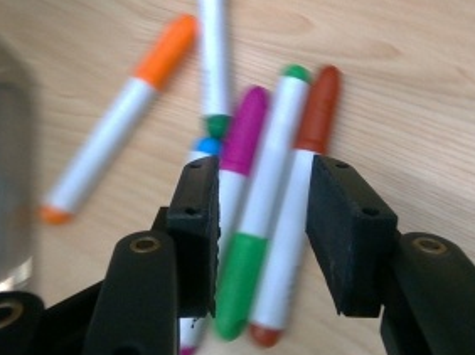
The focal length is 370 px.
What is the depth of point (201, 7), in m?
0.20
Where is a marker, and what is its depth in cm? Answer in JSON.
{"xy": [145, 83], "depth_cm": 19.6}
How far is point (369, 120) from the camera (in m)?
0.18
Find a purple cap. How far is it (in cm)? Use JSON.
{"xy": [248, 125], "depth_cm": 17.9}
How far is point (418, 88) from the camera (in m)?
0.18
